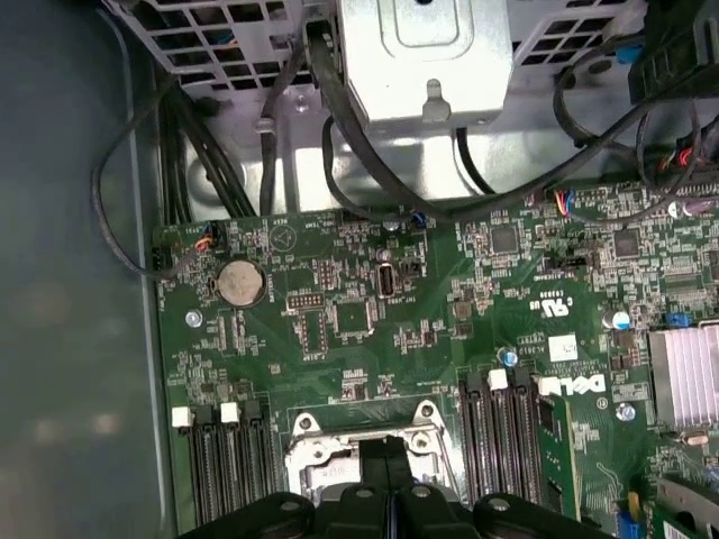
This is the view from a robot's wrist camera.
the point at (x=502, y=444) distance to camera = 0.201 m
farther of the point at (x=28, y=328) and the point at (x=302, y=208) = the point at (x=302, y=208)
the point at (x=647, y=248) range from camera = 0.209 m
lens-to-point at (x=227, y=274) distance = 0.199 m
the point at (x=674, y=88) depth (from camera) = 0.152 m
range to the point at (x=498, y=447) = 0.201 m
